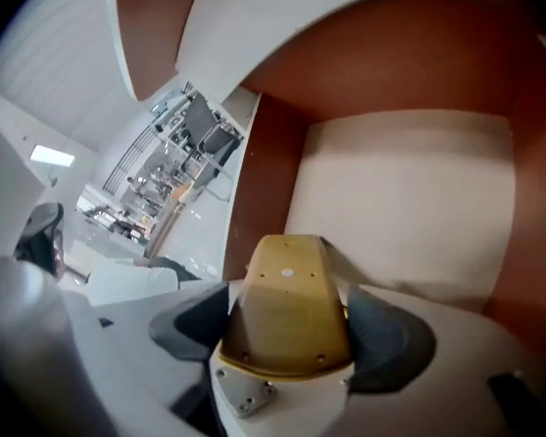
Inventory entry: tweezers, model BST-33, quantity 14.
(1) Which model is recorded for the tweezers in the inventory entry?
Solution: BST-33
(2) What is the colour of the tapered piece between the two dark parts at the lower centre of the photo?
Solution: The tapered piece is golden yellow.
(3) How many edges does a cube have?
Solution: A cube has twelve edges.
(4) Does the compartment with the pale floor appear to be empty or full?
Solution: It appears empty.
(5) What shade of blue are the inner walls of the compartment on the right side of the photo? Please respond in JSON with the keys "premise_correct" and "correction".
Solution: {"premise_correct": false, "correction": "The inner walls of the compartment are reddish-brown, not blue."}
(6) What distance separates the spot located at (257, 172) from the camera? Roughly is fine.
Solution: The spot located at (257, 172) has a depth from the camera of 19 centimeters.
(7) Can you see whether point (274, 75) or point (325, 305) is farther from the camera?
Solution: Looking at point (274, 75) and point (325, 305), the one further back is point (274, 75).
